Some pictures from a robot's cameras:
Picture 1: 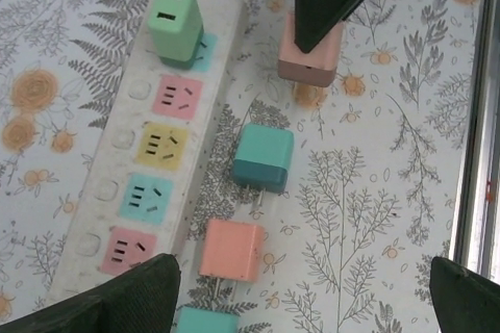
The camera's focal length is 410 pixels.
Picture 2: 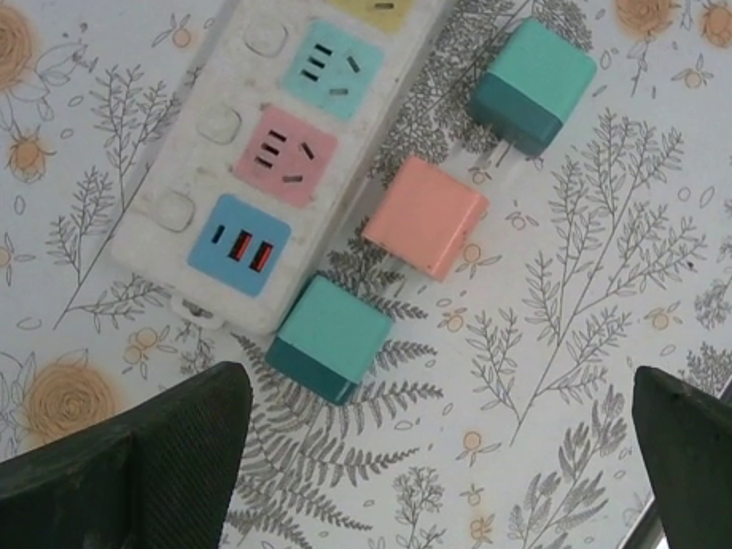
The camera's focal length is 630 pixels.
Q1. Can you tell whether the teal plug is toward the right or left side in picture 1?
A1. Left

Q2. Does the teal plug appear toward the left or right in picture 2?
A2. Right

